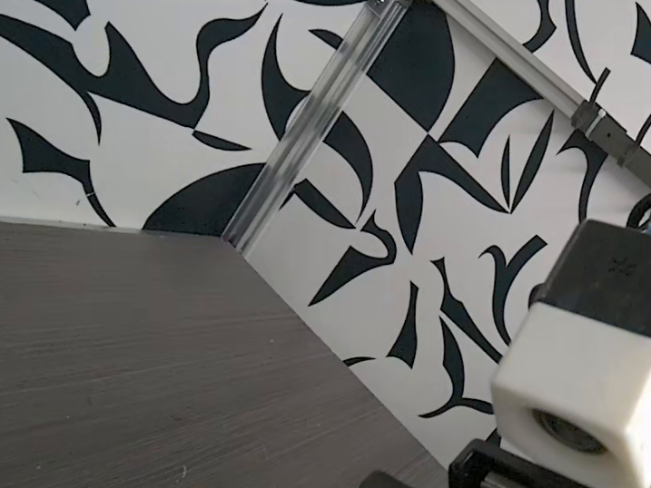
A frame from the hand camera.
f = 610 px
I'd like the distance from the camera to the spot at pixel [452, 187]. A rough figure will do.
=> Around 33 inches.
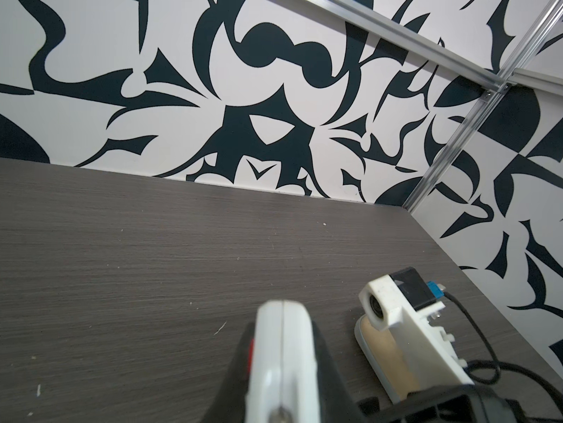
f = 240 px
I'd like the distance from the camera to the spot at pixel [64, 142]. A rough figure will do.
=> Around 18 inches.
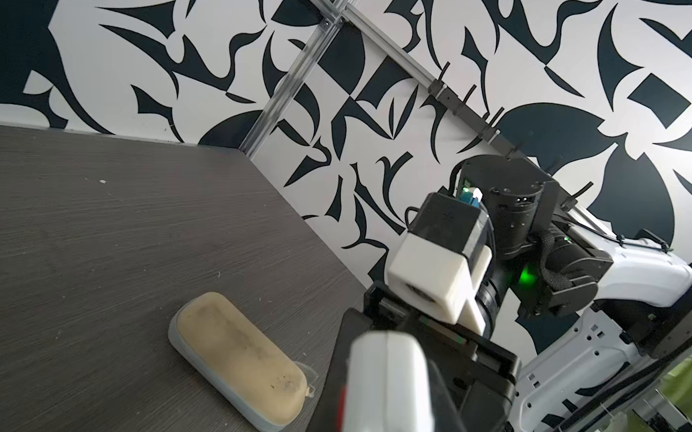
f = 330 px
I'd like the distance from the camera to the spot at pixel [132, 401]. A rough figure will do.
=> Around 14 inches.
